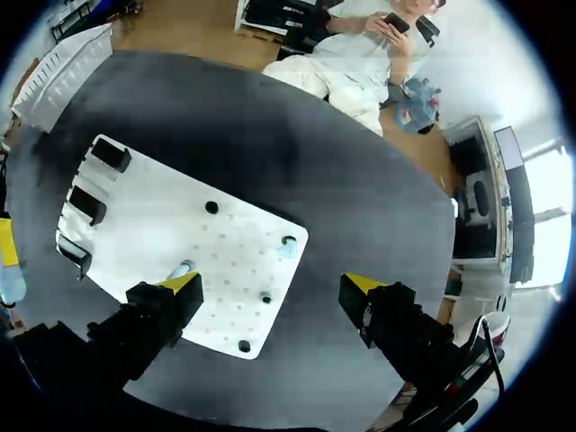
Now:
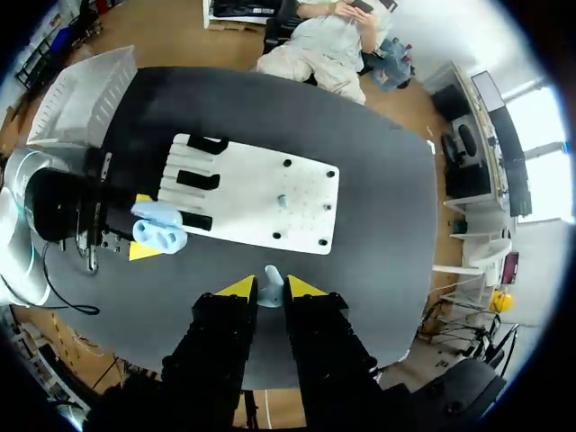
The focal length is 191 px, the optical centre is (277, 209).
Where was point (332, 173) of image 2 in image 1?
[292, 239]
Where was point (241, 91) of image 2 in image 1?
[194, 84]
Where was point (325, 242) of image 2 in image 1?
[248, 348]
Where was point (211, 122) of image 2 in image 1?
[137, 124]
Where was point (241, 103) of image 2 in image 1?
[185, 101]
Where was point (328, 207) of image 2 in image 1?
[268, 299]
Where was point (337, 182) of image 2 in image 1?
[299, 255]
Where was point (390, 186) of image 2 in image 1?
[390, 267]
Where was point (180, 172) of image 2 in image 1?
[75, 188]
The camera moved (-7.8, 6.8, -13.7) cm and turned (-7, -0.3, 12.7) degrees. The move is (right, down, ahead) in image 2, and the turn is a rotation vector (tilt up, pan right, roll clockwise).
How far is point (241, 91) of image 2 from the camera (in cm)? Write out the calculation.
Same point in image 1: (194, 84)
Lens distortion: too large to triangulate
Depth by eye ≈ 31.6 cm
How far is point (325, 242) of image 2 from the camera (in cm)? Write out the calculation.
Same point in image 1: (248, 348)
Lens distortion: too large to triangulate
Depth by eye ≈ 30.8 cm
